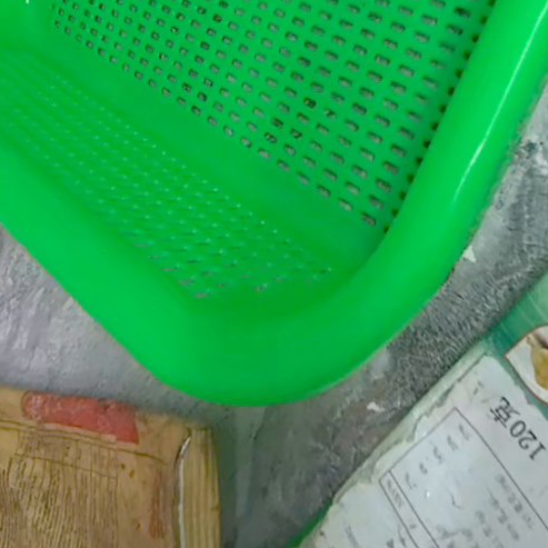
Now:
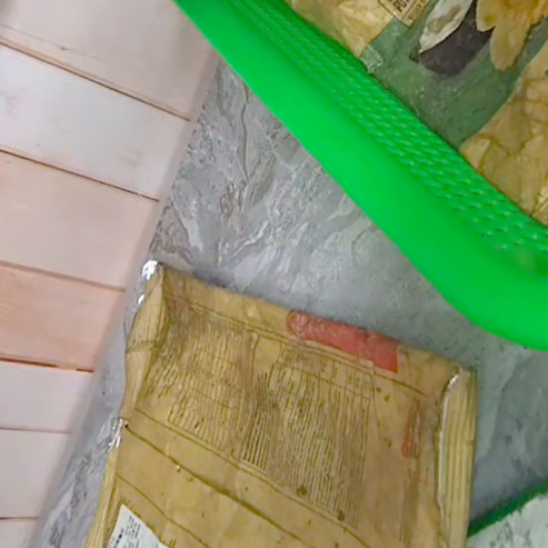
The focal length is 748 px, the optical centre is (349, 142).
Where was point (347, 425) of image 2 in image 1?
[97, 512]
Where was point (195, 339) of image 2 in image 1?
out of view
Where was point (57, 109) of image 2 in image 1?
out of view
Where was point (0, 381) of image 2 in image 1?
out of view
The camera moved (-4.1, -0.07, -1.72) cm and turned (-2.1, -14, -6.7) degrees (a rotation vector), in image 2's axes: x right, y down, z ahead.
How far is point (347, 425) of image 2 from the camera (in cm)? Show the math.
Match in image 1: (97, 512)
Lens distortion: small, but non-square pixels can throw off triangulation
Depth ≈ 34.9 cm
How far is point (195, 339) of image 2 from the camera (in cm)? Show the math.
Match in image 1: out of view, so can't triangulate
Depth ≈ 44.4 cm
